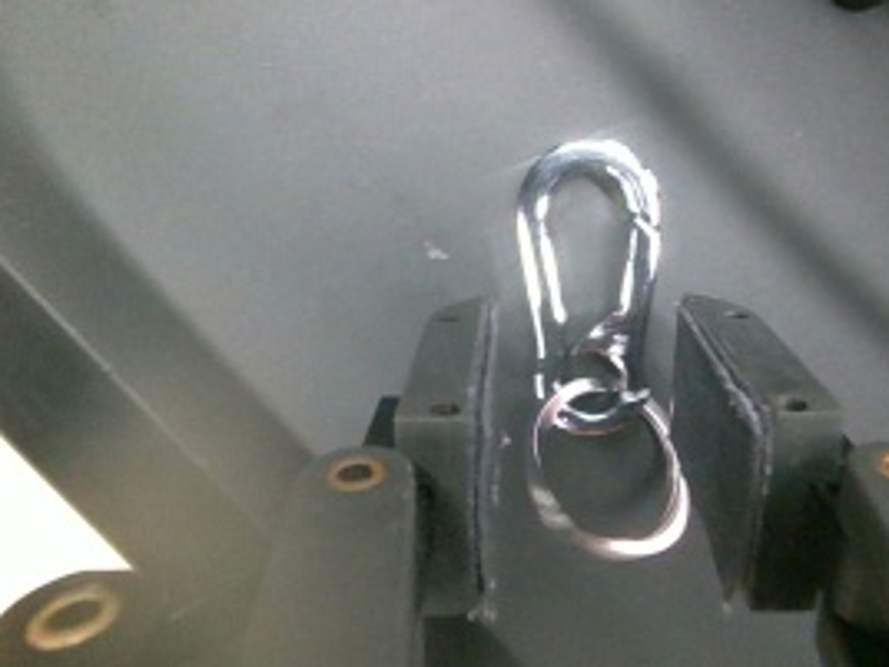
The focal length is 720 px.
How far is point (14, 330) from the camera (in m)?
0.12
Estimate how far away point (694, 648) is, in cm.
13.0
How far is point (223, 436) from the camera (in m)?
0.13
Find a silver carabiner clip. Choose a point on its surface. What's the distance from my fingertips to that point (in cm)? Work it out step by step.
Where the fingertips would meet: pixel (580, 356), depth: about 11.2 cm
Silver carabiner clip: pixel (598, 160), depth: about 12.3 cm
Forward = object depth - fingertip depth = 12.3 - 11.2 = 1.1 cm
Right of the fingertips: about 0.4 cm
Down from the fingertips: about -3.3 cm
Total distance = sqrt(forward^2 + right^2 + down^2) = sqrt(1.1^2 + 0.4^2 + (-3.3)^2) = 3.5 cm
